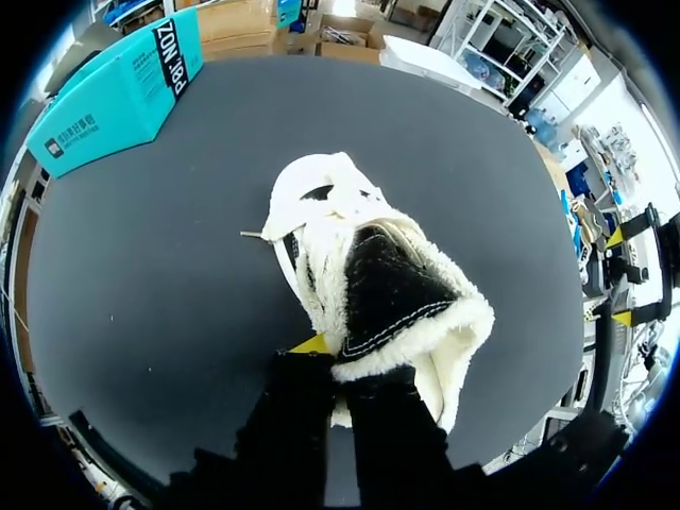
Which sits closer to the camera, the surface at (175, 222) or the surface at (499, 151), in this frame? The surface at (175, 222)
Say the depth of the surface at (299, 84). Measure in centimeters. 26.7 cm
Estimate how far the surface at (205, 199) lies from the surface at (499, 151) in the physical scene. Measure in centimeters. 47.1 cm
What depth would a depth sensor at the camera report for the surface at (311, 259) (centimeters)? 11.8 cm
